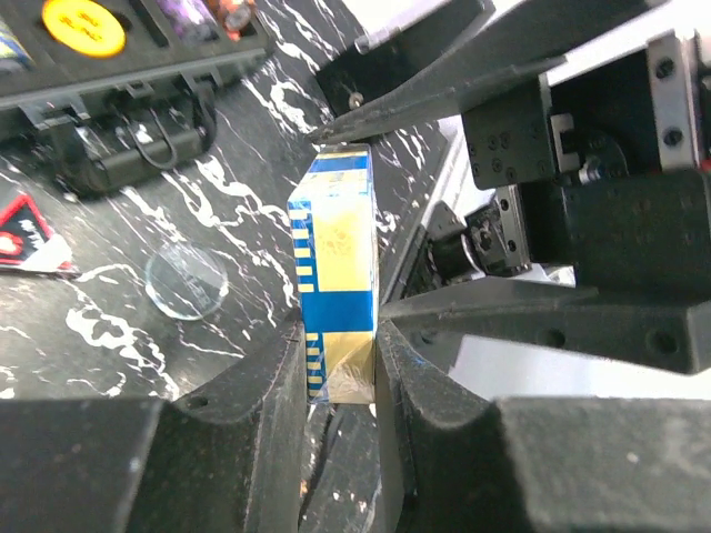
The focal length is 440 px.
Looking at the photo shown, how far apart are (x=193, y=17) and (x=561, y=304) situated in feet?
1.143

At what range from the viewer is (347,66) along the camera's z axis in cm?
50.8

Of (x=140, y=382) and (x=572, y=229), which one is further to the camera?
(x=140, y=382)

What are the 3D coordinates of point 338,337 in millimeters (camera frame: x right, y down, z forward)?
(-3, 19, 124)

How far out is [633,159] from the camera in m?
0.151

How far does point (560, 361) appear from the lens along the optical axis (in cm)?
65.9

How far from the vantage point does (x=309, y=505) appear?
36.5 cm

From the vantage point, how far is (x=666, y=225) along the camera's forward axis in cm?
13.2

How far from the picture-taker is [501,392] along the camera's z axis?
594 millimetres

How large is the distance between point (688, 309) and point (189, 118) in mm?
391

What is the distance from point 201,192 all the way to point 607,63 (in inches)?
12.48

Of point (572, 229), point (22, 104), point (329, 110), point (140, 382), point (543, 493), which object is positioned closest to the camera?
point (543, 493)

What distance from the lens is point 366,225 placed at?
11.1cm

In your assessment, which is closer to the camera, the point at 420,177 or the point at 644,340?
the point at 644,340

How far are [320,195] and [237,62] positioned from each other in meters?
0.340

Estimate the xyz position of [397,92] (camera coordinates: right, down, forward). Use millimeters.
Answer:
(18, -64, 156)

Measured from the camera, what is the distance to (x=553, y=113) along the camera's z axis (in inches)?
6.69
